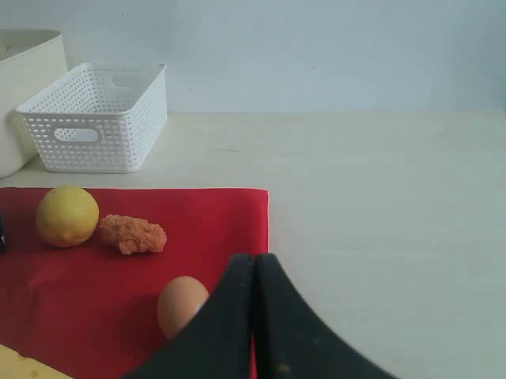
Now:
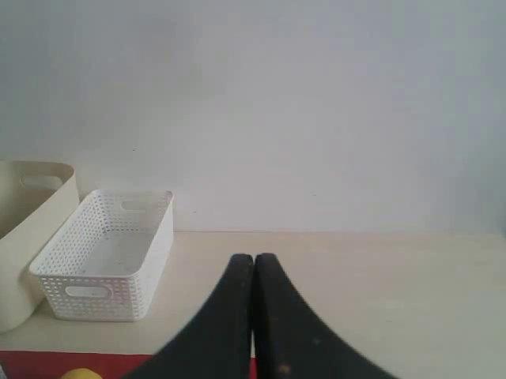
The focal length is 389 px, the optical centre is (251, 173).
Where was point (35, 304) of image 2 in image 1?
[25, 158]
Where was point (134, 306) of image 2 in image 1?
[126, 154]
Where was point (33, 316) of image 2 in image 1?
[23, 169]
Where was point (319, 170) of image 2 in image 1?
[316, 40]
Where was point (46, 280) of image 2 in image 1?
[33, 122]
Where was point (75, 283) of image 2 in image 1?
[64, 125]
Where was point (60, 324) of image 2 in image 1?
[51, 175]
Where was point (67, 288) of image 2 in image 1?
[56, 131]
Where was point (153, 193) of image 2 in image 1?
[145, 67]
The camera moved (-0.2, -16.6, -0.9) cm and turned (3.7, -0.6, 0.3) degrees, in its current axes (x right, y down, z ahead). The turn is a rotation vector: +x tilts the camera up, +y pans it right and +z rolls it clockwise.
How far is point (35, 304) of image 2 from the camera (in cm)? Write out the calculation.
Same point in image 1: (25, 158)
Lens distortion: small
With the camera's turn undone = (25, 158) rotated by (-3.7, 0.6, -0.3) degrees = (30, 184)
Shift in y = 184 - 304 = -120 px
Pixels from centre = 184 - 173 = 11 px
Depth = (focal length · move down - pixels from centre · move ahead) / shift = (389 · (-16.6) - 11 · (-0.9)) / (-120) = (-6457.4 - (-9.9)) / (-120) = -6447.5 / (-120) = 53.7 cm
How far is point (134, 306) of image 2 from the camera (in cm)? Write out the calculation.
Same point in image 1: (126, 154)
Lens distortion: small
With the camera's turn undone = (126, 154) rotated by (-3.7, 0.6, -0.3) degrees = (131, 180)
Shift in y = 180 - 306 = -126 px
Pixels from centre = 180 - 173 = 7 px
Depth = (focal length · move down - pixels from centre · move ahead) / shift = (389 · (-16.6) - 7 · (-0.9)) / (-126) = (-6457.4 - (-6.3)) / (-126) = -6451.1 / (-126) = 51.2 cm
